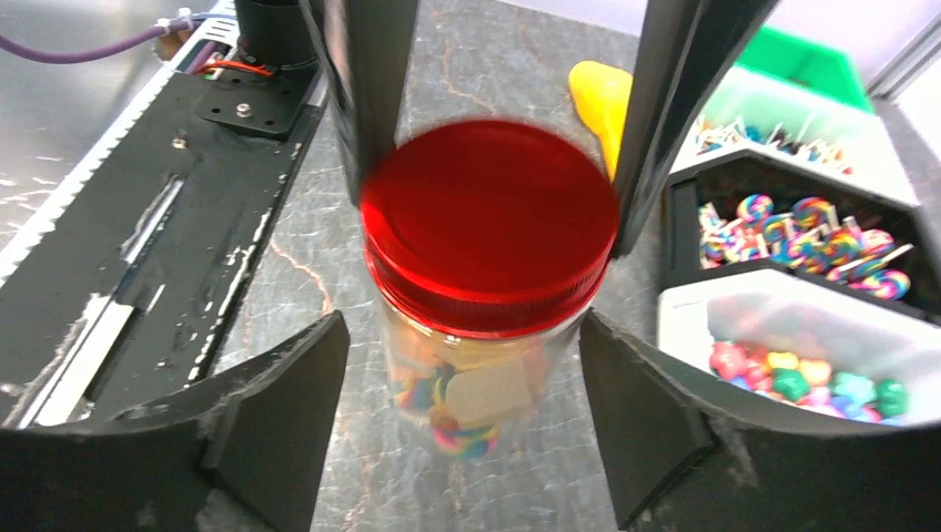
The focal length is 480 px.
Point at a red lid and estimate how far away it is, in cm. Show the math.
Pixel: (488, 204)
Edges: (365, 229), (616, 229)
Size in the image = 616 - 365 = 251 px
True size: about 5.7 cm
Distance = focal length * true size / size in the image = 480 * 5.7 / 251 = 10.9 cm
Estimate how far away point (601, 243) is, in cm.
10.6
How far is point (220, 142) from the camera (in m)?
0.353
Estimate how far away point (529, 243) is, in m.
0.106
